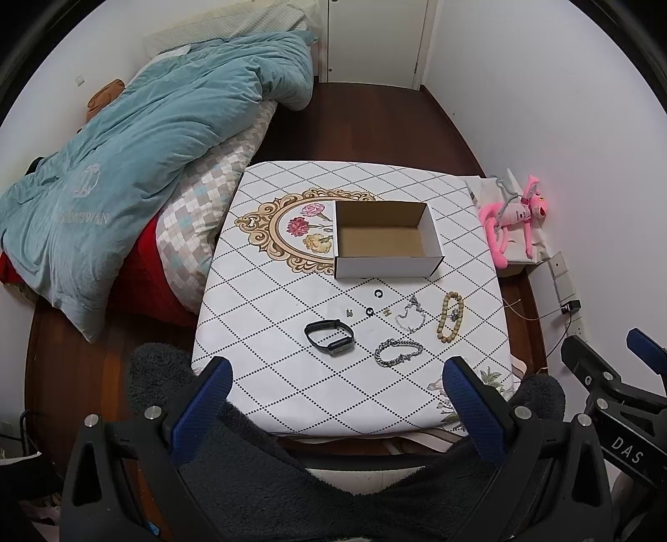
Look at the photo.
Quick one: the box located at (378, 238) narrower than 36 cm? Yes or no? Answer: Yes
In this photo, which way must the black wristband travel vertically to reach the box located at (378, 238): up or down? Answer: Up
